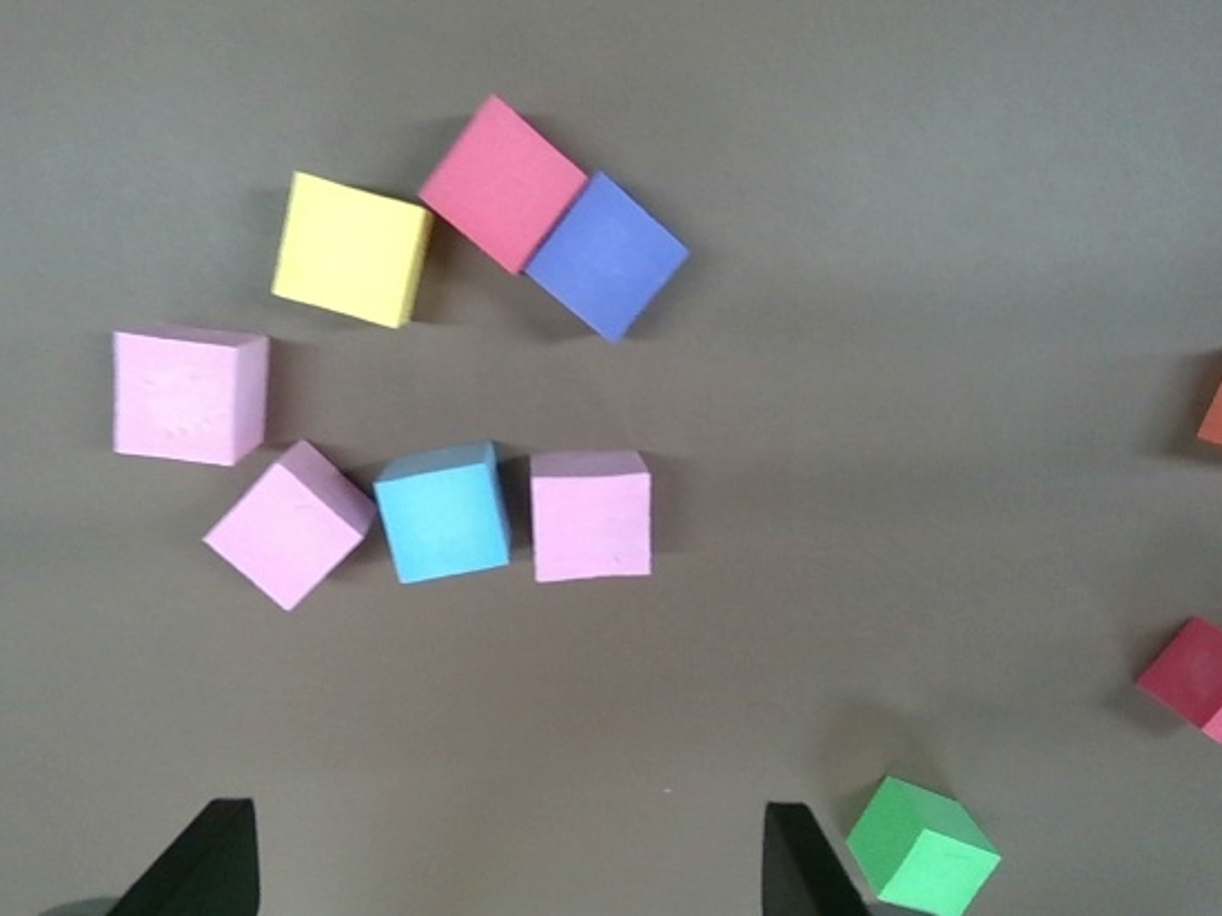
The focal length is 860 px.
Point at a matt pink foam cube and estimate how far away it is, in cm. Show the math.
Pixel: (189, 384)
Endpoints: (115, 390), (266, 399)
Span in the image = √((266 - 115)² + (399 - 390)²) = 151 px
True span ≈ 7.6 cm
Distance = focal length × true span / span in the image = 860 × 7.6 / 151 = 43.3 cm
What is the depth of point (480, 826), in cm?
59.8
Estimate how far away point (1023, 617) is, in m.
0.572
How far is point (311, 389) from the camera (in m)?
0.501
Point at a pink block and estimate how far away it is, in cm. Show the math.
Pixel: (504, 185)
Endpoints: (455, 144), (553, 224)
Span in the image = √((553 - 455)² + (224 - 144)²) = 127 px
True span ≈ 6.0 cm
Distance = focal length × true span / span in the image = 860 × 6.0 / 127 = 40.6 cm
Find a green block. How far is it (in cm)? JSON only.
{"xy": [923, 855], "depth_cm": 55.3}
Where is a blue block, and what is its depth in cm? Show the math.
Pixel: (608, 256)
Endpoints: (567, 305), (645, 211)
Span in the image = √((645 - 567)² + (305 - 211)²) = 122 px
True span ≈ 5.9 cm
Distance = focal length × true span / span in the image = 860 × 5.9 / 122 = 41.6 cm
